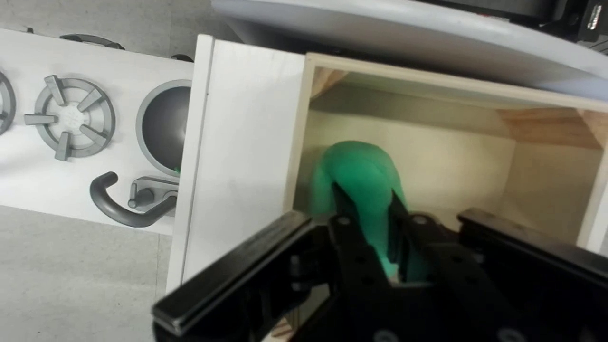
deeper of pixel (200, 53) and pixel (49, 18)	Pixel (49, 18)
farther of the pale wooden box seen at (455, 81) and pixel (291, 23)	Pixel (291, 23)
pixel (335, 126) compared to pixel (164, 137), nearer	Pixel (335, 126)
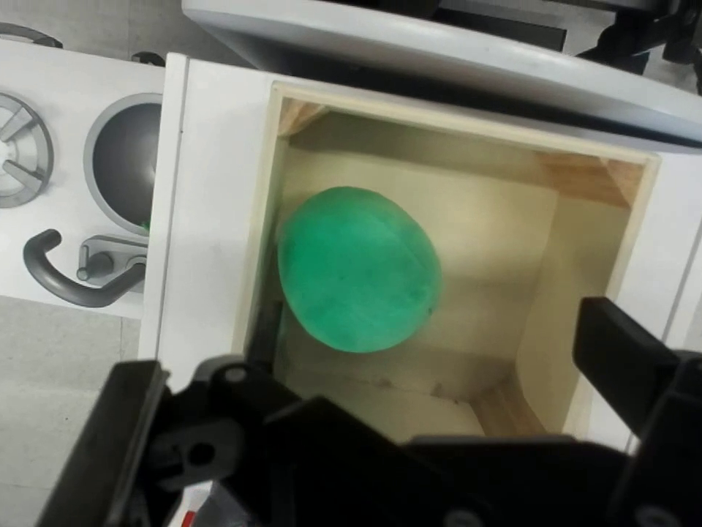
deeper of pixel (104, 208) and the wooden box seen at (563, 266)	Pixel (104, 208)
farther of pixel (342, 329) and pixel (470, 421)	Pixel (470, 421)
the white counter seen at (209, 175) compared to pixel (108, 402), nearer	Pixel (108, 402)
